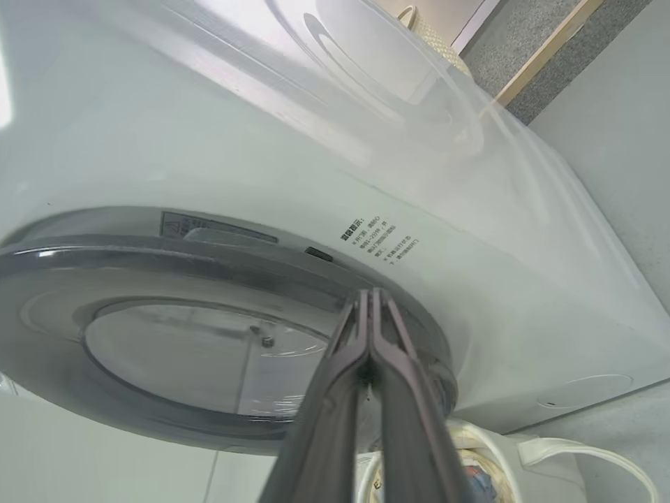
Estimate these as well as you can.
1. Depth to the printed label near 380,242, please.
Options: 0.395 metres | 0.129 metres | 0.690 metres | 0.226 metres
0.226 metres
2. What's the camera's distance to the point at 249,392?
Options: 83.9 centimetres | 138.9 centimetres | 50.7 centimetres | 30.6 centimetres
50.7 centimetres
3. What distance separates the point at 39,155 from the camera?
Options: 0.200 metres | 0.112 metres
0.200 metres
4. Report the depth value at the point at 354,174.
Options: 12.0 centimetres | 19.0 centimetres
19.0 centimetres
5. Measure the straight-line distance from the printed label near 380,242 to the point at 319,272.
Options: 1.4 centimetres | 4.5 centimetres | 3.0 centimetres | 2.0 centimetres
4.5 centimetres
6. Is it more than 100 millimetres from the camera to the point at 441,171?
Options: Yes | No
Yes
